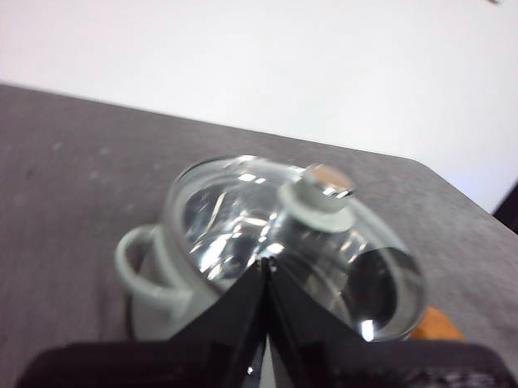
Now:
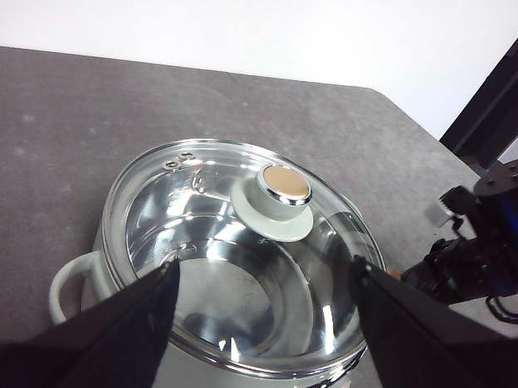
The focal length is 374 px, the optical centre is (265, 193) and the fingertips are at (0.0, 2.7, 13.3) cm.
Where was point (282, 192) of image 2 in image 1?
[328, 184]
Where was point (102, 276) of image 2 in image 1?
[165, 254]
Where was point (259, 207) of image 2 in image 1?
[306, 200]
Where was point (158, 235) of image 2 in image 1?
[208, 245]
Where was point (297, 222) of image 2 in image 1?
[337, 217]
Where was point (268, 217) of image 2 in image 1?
[314, 211]
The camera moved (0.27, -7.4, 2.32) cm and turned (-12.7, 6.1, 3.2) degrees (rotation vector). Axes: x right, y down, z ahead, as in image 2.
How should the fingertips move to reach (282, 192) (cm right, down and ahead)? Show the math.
Same point in image 1: (328, 184)
Lens distortion: small
Without the rotation = (328, 184) rotated by (12.7, -6.1, -3.2) degrees = (286, 97)
Shift in y = 97 - 192 = -95 px
Pixels from centre = 97 - 193 = -96 px
Depth = (focal length * move down - pixels from centre * move ahead) / shift = (374 * (-7.4) - (-96) * 2.32) / (-95) = (-2767.6 - (-222.72)) / (-95) = -2544.88 / (-95) = 26.8 cm
Right of the camera = (x - centre x) * depth / focal length = (282 - 265) * 26.8 / 374 = 1.2 cm
Down from the camera = (y - centre y) * depth / focal length = (192 - 193) * 26.8 / 374 = -0.1 cm
Offset = (right, down, depth) - fingertips = (1.2, -0.1, 26.8) - (0.0, 2.7, 13.3) = (1.2, -2.8, 13.5) cm
Is that point where the fingertips would close? no
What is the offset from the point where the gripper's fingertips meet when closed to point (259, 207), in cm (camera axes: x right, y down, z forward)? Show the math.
Same point in image 1: (306, 200)
Lens distortion: small
Without the rotation = (306, 200) rotated by (12.7, -6.1, -3.2) degrees = (264, 115)
Shift in y = 115 - 207 = -92 px
Pixels from centre = 115 - 193 = -78 px
Depth = (focal length * move down - pixels from centre * move ahead) / shift = (374 * (-7.4) - (-78) * 2.32) / (-92) = (-2767.6 - (-180.96)) / (-92) = -2586.64 / (-92) = 28.1 cm
Right of the camera = (x - centre x) * depth / focal length = (259 - 265) * 28.1 / 374 = -0.5 cm
Down from the camera = (y - centre y) * depth / focal length = (207 - 193) * 28.1 / 374 = 1.1 cm
Offset = (right, down, depth) - fingertips = (-0.5, 1.1, 28.1) - (0.0, 2.7, 13.3) = (-0.5, -1.6, 14.8) cm
Is that point where the fingertips would close? no
